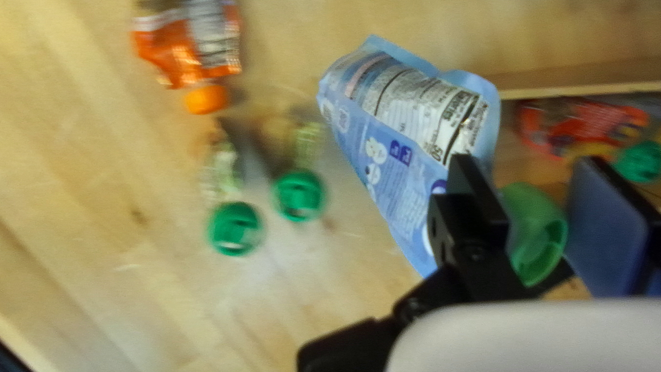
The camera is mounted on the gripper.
the blue pouch seen at column 403, row 138 depth from viewpoint: 20.1 cm
pixel column 464, row 208 vs pixel column 292, row 110 nearer: pixel column 464, row 208
3D dist pixel column 464, row 208 to the blue pouch seen at column 403, row 138: 5.6 cm
depth to pixel column 63, row 62: 38.3 cm
depth of pixel column 551, row 322: 8.9 cm
depth reading for pixel column 288, row 200: 30.4 cm
